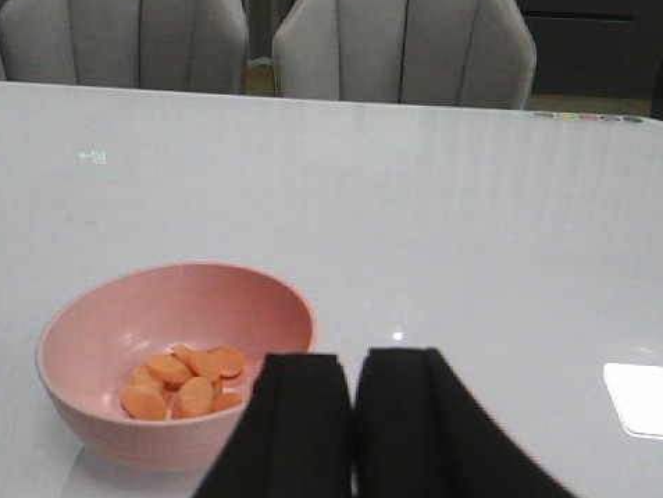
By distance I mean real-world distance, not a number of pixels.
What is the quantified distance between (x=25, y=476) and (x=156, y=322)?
0.342ft

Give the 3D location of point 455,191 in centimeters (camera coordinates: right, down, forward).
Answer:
(12.0, -5.6, 65.9)

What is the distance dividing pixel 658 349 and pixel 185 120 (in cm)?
58.1

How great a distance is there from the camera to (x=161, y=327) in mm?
408

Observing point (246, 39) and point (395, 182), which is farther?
point (246, 39)

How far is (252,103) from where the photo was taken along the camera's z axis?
887mm

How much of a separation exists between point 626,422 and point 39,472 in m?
0.309

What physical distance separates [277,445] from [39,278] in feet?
1.484

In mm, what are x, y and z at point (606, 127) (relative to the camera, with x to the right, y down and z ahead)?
(339, -150, 838)

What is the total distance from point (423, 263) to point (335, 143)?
27.2 centimetres

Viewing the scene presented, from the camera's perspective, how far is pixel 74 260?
52.2 cm

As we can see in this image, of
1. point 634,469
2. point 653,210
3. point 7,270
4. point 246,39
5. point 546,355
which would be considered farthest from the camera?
point 246,39

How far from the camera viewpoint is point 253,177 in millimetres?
673

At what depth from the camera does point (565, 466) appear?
35.8 centimetres

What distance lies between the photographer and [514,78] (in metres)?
1.204

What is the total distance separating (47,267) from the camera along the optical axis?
511 millimetres

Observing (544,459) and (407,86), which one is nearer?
(544,459)

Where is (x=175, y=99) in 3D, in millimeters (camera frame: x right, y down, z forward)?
(-205, -197, 896)

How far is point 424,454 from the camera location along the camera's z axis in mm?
92

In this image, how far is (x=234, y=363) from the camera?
0.394 metres

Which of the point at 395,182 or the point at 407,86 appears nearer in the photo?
the point at 395,182

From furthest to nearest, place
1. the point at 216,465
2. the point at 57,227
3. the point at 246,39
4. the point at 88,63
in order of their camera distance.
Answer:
1. the point at 88,63
2. the point at 246,39
3. the point at 57,227
4. the point at 216,465

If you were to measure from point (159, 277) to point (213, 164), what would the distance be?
0.313 metres
